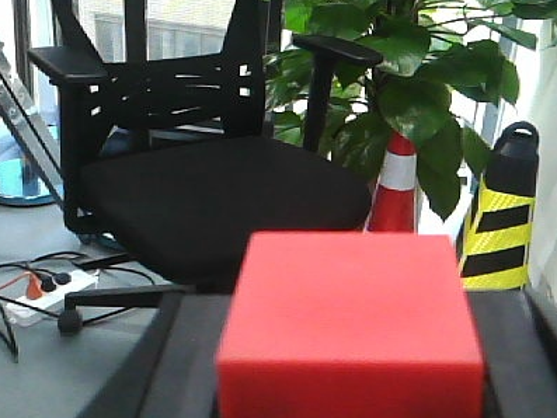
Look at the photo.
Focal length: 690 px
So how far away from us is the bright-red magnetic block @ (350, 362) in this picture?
Approximately 8 cm.

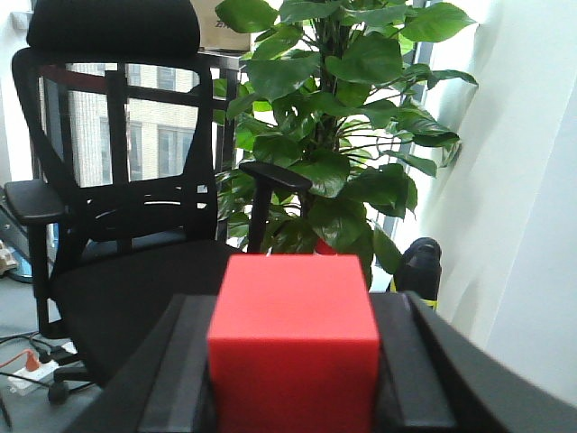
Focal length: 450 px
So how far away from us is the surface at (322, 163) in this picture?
Approximately 122 cm.

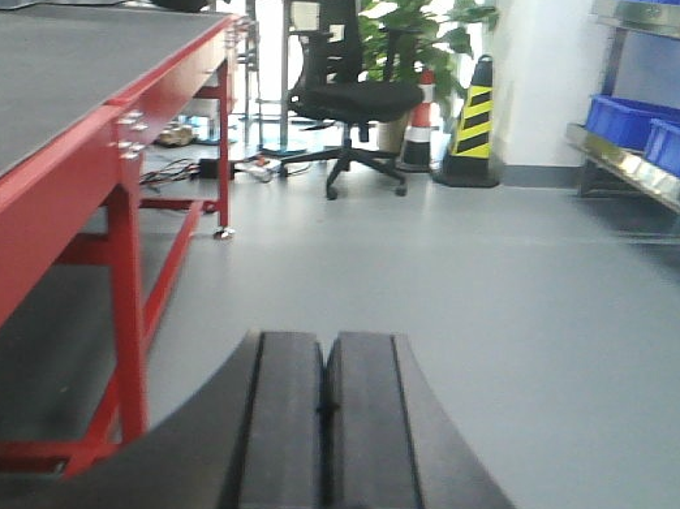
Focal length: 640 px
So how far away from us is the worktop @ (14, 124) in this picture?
Approximately 71 cm.

